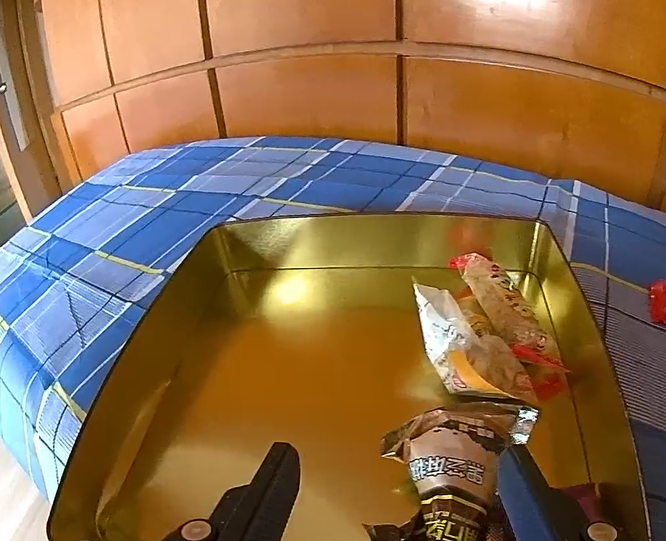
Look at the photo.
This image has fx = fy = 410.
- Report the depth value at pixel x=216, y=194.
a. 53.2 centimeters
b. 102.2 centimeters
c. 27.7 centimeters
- a
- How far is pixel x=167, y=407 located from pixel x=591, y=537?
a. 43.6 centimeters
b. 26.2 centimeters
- b
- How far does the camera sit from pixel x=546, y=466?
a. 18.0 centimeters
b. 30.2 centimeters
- a
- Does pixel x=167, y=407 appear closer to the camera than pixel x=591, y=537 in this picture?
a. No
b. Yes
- a
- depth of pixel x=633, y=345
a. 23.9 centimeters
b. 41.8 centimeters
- a
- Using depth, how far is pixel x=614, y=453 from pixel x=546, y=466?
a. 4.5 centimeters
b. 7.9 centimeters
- a
